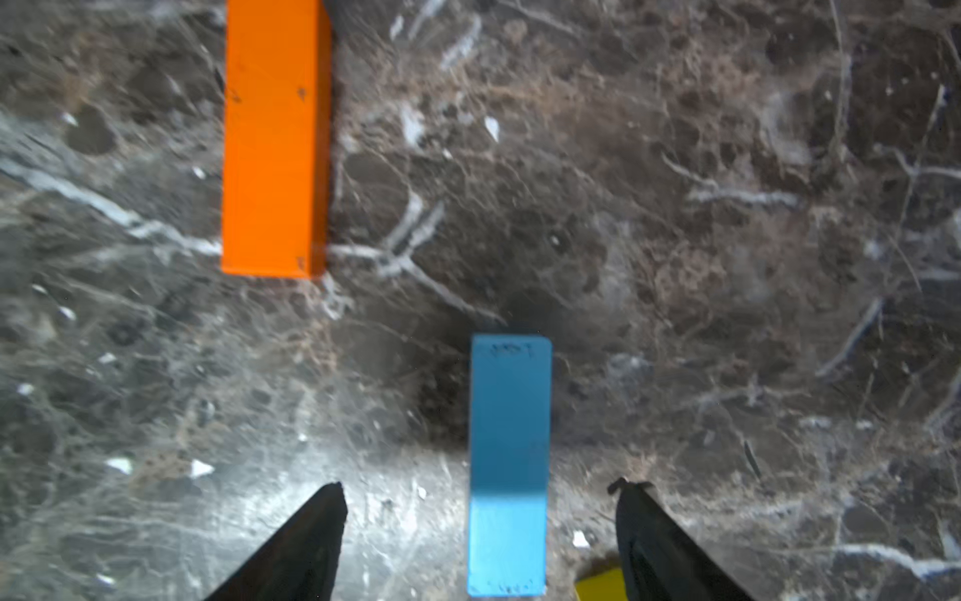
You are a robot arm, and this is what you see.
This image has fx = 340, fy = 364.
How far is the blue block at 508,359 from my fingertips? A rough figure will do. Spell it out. Four centimetres
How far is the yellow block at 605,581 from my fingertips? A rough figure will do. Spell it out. Eight centimetres
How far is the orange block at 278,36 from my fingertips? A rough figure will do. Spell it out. Fifteen centimetres
